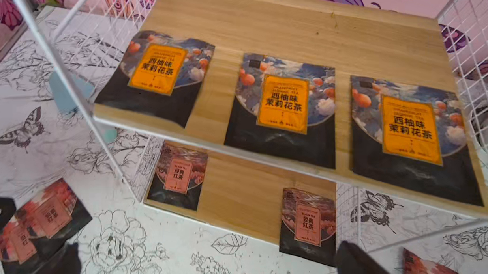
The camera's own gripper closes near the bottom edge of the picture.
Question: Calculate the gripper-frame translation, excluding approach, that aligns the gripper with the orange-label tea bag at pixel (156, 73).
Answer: Left by 48 mm, up by 10 mm.

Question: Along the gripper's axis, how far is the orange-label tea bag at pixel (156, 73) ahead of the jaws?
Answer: 159 mm.

